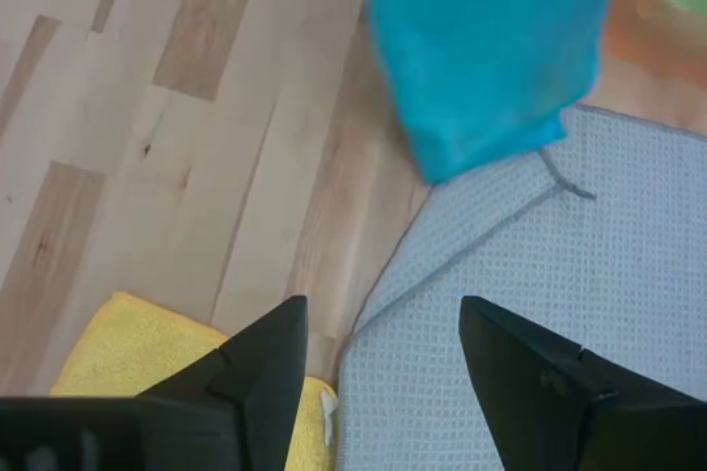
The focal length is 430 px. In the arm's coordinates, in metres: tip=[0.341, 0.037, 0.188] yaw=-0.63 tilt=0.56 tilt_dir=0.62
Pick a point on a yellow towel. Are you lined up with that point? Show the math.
Yellow towel: at (140, 342)
Going straight down, the gripper lands at: (305, 309)
Error right in the picture ≈ -0.108 m
Error up in the picture ≈ -0.022 m
Picture right, in the arm's axes = (cos(yaw), sin(yaw)) = (cos(-0.63), sin(-0.63)) = (0.808, -0.589)
Picture up, in the arm's axes = (-sin(yaw), cos(yaw)) = (0.589, 0.808)
Move = error right · picture right + error up · picture up = -0.108 · (0.808, -0.589) + (-0.022) · (0.589, 0.808) = (-0.100, 0.046) m
New position = tip + move = (0.341, 0.037) + (-0.100, 0.046) = (0.241, 0.083) m
Length of the move = √((-0.100)² + 0.046²) = 0.110 m
Lined up (within 0.02 m)? 0.110 ≥ 0.02, so no
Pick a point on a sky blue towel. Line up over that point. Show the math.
Sky blue towel: at (492, 60)
Going straight down, the gripper lands at: (305, 309)
Error right in the picture ≈ 0.122 m
Error up in the picture ≈ 0.172 m
Picture right, in the arm's axes = (cos(yaw), sin(yaw)) = (cos(-0.63), sin(-0.63)) = (0.808, -0.589)
Picture up, in the arm's axes = (-sin(yaw), cos(yaw)) = (0.589, 0.808)
Move = error right · picture right + error up · picture up = 0.122 · (0.808, -0.589) + 0.172 · (0.589, 0.808) = (0.200, 0.067) m
New position = tip + move = (0.341, 0.037) + (0.200, 0.067) = (0.541, 0.104) m
Length of the move = √(0.200² + 0.067²) = 0.211 m
Lined up before the move (within 0.02 m)? 0.211 ≥ 0.02, so no
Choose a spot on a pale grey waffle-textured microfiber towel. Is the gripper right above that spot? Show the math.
Pale grey waffle-textured microfiber towel: at (626, 267)
Going straight down, the gripper lands at: (305, 309)
Error right in the picture ≈ 0.273 m
Error up in the picture ≈ 0.035 m
Picture right, in the arm's axes = (cos(yaw), sin(yaw)) = (cos(-0.63), sin(-0.63)) = (0.808, -0.589)
Picture up, in the arm's axes = (-sin(yaw), cos(yaw)) = (0.589, 0.808)
Move = error right · picture right + error up · picture up = 0.273 · (0.808, -0.589) + 0.035 · (0.589, 0.808) = (0.241, -0.133) m
New position = tip + move = (0.341, 0.037) + (0.241, -0.133) = (0.582, -0.096) m
Length of the move = √(0.241² + (-0.133)²) = 0.275 m
Lined up (within 0.02 m)? 0.275 ≥ 0.02, so no
